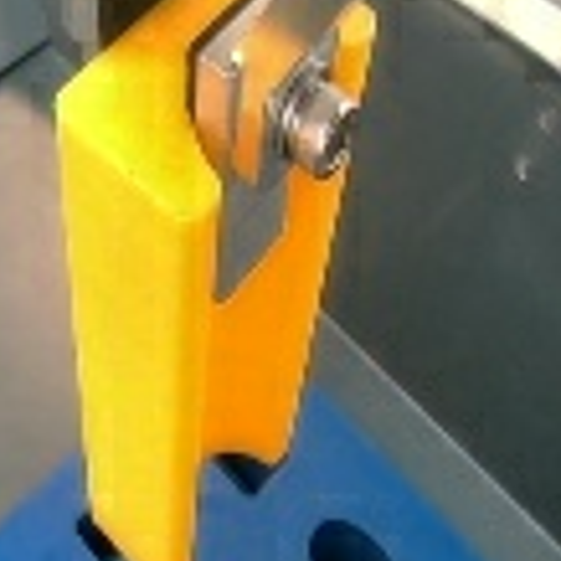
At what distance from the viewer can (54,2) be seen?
56.4cm

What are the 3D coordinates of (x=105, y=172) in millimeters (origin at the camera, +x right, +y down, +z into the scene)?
(-27, -13, 123)

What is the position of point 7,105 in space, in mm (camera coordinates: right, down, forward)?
(-188, -91, 541)

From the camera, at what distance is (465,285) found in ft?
1.391

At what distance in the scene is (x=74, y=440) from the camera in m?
0.419

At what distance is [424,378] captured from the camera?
459mm

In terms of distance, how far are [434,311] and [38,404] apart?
0.215 meters

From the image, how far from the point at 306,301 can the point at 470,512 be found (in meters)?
0.289

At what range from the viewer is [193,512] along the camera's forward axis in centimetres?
17.1

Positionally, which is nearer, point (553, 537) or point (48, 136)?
point (553, 537)

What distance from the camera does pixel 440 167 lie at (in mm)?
412

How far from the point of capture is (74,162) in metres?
0.127

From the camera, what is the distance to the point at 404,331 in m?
0.459

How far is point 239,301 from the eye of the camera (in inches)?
6.84

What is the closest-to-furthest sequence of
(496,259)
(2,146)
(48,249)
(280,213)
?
(280,213) → (496,259) → (48,249) → (2,146)

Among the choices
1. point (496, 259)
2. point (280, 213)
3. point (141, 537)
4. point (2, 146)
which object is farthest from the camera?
point (2, 146)

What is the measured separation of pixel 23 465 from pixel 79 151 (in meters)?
0.313

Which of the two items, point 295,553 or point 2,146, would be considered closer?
point 295,553

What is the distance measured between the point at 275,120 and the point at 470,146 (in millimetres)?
296

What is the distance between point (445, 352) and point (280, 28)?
13.63 inches

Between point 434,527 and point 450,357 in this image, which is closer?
point 434,527

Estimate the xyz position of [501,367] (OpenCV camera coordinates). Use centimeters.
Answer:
(10.9, 3.4, 42.6)

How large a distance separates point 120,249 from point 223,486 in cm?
24.4
